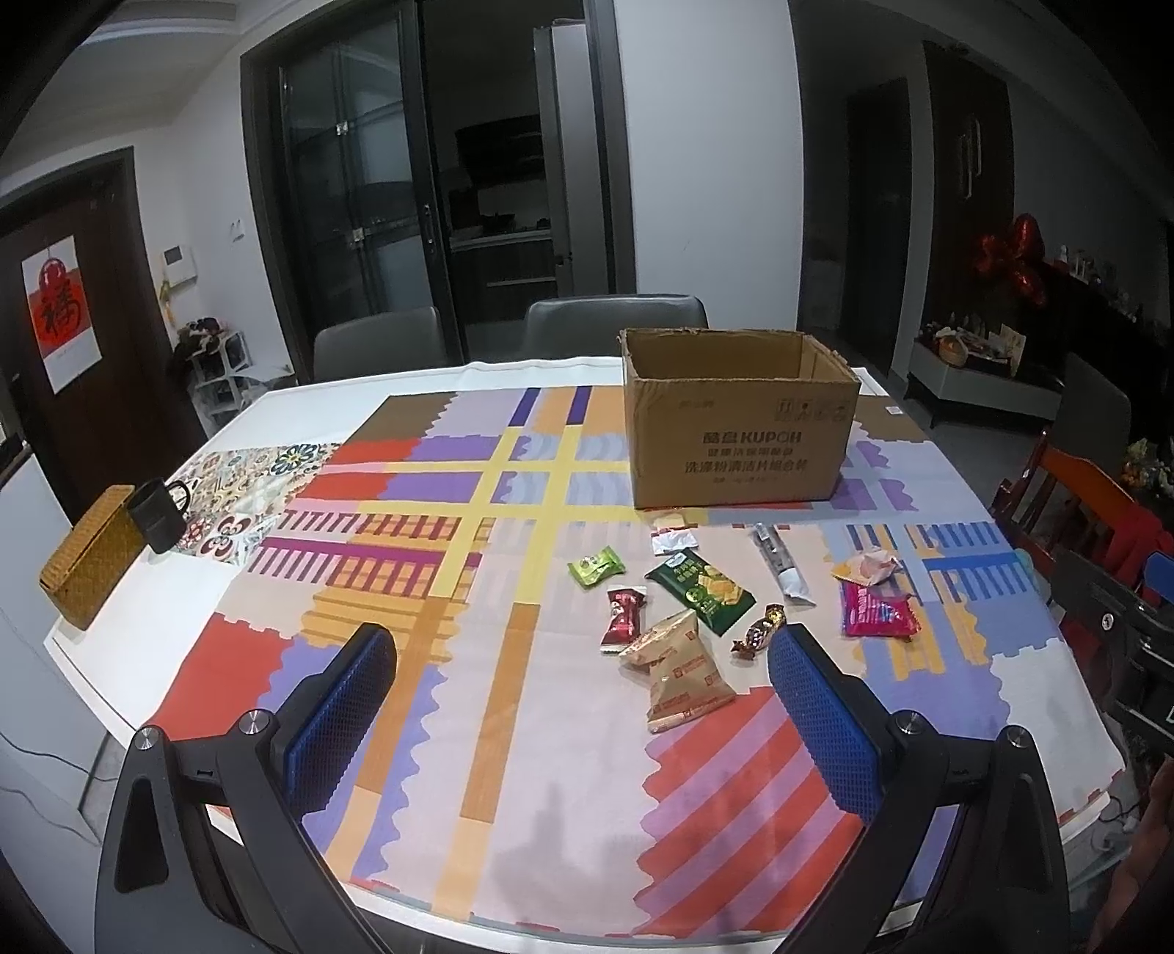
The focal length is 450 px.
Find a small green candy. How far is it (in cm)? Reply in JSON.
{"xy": [595, 567], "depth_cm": 40.9}
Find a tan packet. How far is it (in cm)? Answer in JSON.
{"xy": [676, 672], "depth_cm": 29.3}
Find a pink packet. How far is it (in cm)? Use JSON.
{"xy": [877, 615], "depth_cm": 31.6}
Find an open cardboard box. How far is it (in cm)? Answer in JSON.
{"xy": [738, 426], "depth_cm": 41.0}
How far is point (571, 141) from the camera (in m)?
1.277
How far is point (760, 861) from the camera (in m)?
0.201
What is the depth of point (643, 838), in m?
0.228
